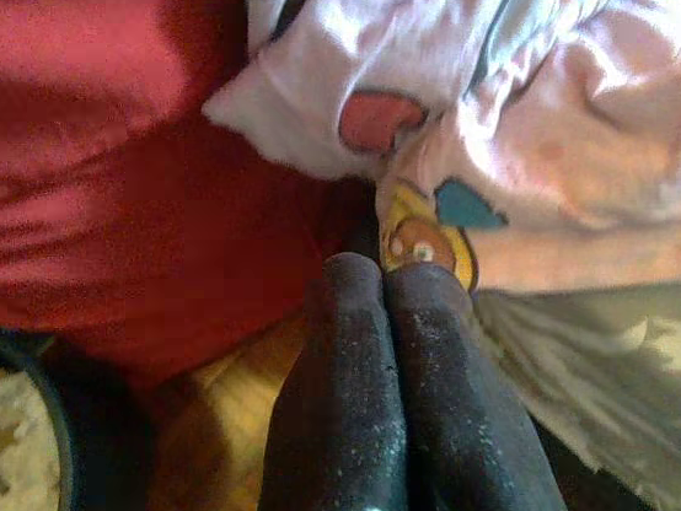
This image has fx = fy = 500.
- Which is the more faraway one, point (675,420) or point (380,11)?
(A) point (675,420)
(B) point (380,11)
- (A) point (675,420)
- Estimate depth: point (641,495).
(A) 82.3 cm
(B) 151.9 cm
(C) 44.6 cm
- (C) 44.6 cm
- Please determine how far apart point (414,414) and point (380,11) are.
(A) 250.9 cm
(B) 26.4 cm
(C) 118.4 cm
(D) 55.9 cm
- (B) 26.4 cm
